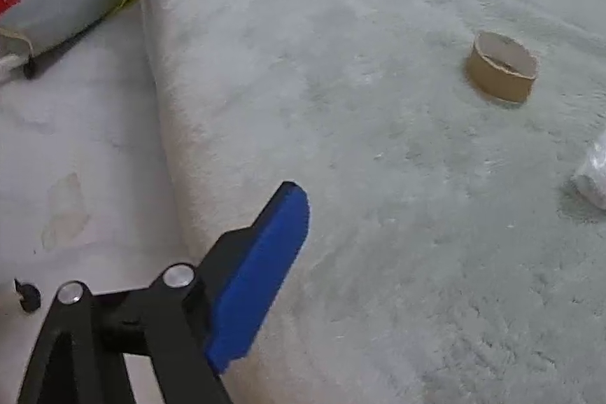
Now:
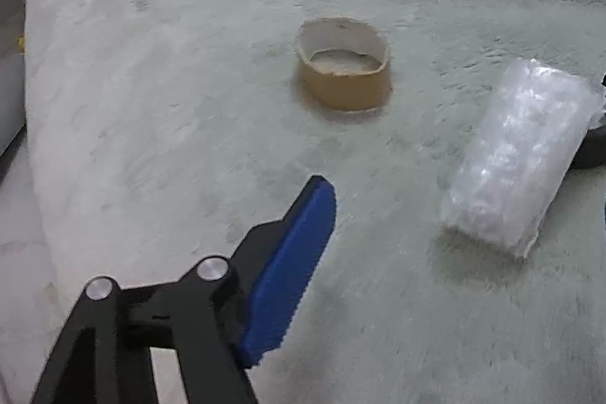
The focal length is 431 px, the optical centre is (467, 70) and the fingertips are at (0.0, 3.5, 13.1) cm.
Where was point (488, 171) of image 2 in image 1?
out of view
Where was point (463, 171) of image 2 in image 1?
[598, 148]
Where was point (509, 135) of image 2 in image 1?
out of view
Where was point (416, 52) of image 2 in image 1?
[545, 76]
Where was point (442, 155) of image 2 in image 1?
[560, 142]
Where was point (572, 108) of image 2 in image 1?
out of view
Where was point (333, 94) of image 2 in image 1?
[493, 84]
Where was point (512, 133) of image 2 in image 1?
out of view
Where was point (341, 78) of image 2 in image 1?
[507, 74]
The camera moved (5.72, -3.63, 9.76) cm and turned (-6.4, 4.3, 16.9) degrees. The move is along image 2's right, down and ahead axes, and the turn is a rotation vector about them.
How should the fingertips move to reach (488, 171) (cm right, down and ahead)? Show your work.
Match in image 1: out of view, so can't triangulate
Depth by eye ≈ 13.8 cm
Right of the camera = (x - centre x) × depth / focal length = (488 - 467) × 13.8 / 431 = 0.7 cm
Down from the camera = (y - centre y) × depth / focal length = (171 - 70) × 13.8 / 431 = 3.2 cm
Offset = (right, down, depth) - fingertips = (0.7, 3.2, 13.8) - (0.0, 3.5, 13.1) = (0.7, -0.3, 0.7) cm
Is that point where the fingertips would close? maybe
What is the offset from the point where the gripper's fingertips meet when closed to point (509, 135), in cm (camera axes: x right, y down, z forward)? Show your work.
Match in image 1: out of view, so can't triangulate
Depth by eye ≈ 14.1 cm
Right of the camera = (x - centre x) × depth / focal length = (509 - 467) × 14.1 / 431 = 1.4 cm
Down from the camera = (y - centre y) × depth / focal length = (135 - 70) × 14.1 / 431 = 2.1 cm
Offset = (right, down, depth) - fingertips = (1.4, 2.1, 14.1) - (0.0, 3.5, 13.1) = (1.4, -1.4, 1.0) cm
Is that point where the fingertips would close? maybe
